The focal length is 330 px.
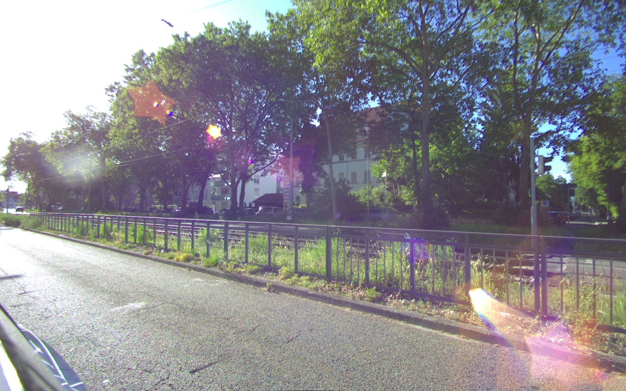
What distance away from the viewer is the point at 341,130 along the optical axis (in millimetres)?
31277

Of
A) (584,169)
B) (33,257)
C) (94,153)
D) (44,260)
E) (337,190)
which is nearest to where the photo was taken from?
(44,260)

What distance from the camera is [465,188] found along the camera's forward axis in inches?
1365

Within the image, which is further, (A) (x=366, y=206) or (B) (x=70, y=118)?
(B) (x=70, y=118)

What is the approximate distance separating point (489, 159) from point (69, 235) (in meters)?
37.8

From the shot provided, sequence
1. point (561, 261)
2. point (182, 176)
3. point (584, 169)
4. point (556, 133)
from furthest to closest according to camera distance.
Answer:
1. point (584, 169)
2. point (182, 176)
3. point (556, 133)
4. point (561, 261)

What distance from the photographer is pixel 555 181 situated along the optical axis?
79.8 metres

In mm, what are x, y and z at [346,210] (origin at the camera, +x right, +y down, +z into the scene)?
(3199, 1319, 27065)

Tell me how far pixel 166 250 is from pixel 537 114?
25.8m

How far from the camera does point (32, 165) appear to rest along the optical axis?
78.8 m

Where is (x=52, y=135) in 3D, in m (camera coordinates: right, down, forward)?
(-43.35, -9.78, 55.08)

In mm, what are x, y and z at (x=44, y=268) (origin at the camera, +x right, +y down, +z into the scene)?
(-6206, 1694, 7650)

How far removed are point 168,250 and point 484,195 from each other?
40.4 meters

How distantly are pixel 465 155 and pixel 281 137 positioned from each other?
803 inches

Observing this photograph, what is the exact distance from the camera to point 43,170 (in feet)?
260

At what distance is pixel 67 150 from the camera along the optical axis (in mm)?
54597

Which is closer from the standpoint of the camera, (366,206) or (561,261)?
(561,261)

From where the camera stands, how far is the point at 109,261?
28.6 feet

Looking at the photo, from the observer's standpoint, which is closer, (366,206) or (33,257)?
(33,257)

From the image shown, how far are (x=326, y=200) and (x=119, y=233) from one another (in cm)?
1765

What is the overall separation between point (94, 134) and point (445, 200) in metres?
56.2

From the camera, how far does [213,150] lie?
45439 millimetres

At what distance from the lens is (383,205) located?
4233 centimetres
